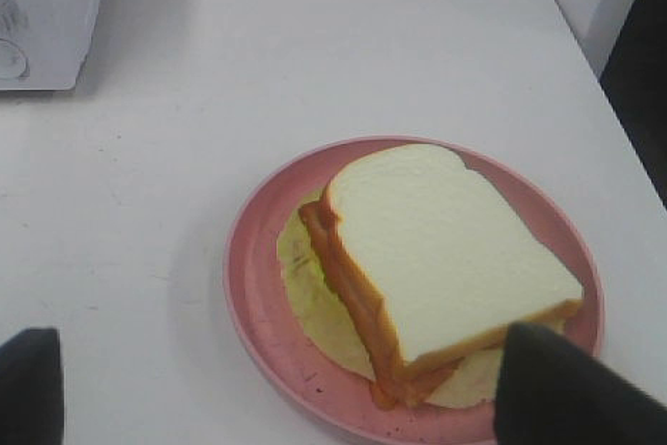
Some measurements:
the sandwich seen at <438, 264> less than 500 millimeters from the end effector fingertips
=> yes
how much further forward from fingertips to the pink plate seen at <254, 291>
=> 26.5 centimeters
